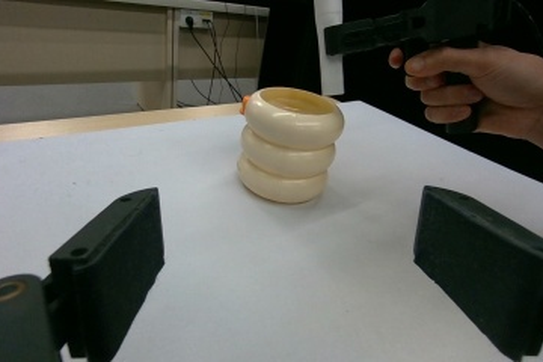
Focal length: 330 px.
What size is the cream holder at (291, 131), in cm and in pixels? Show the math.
True size ~ 12.8 cm
Opposite edges: (281, 201), (297, 89)
Size in pixels = sqrt((297 - 281)**2 + (201 - 89)**2) = 113 px
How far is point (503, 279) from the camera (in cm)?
7.1
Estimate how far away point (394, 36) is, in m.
0.261
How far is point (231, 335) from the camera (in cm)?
21.6
